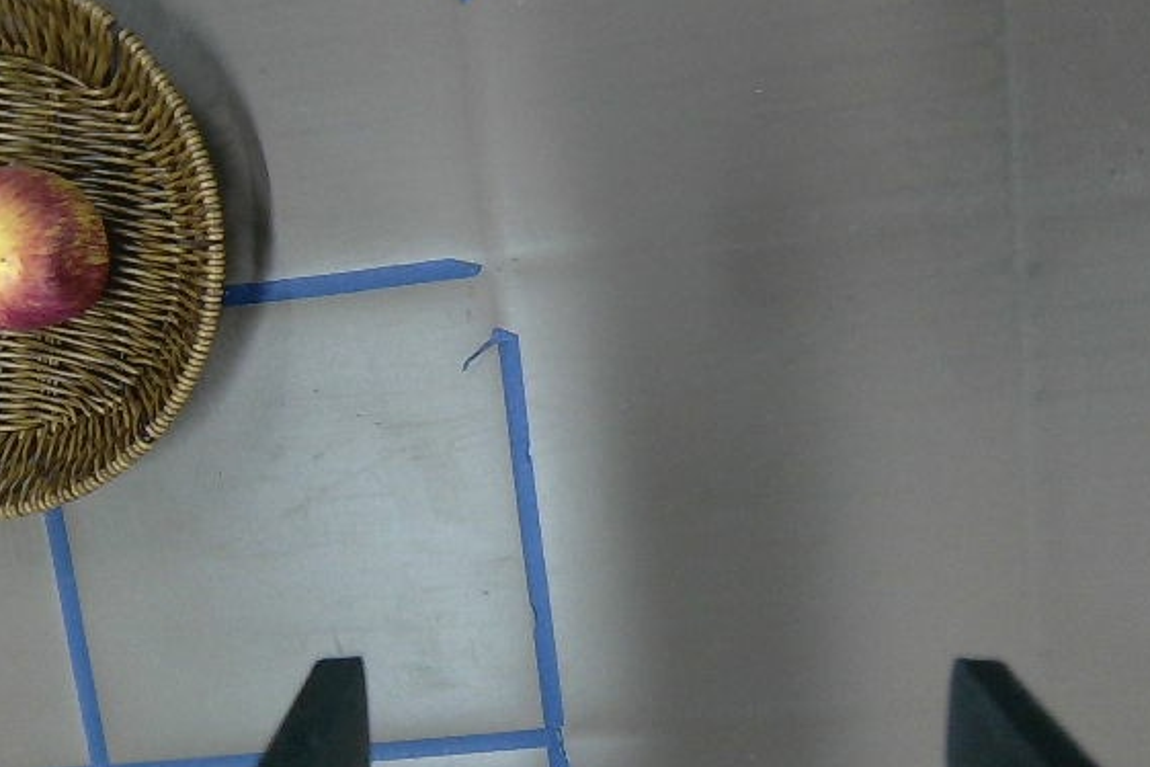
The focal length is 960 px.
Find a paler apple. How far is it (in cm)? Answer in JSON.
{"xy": [13, 255], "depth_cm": 40.3}
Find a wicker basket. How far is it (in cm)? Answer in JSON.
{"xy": [17, 74], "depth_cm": 43.3}
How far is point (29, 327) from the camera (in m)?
0.422
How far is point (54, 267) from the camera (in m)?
0.411
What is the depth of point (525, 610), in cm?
46.9
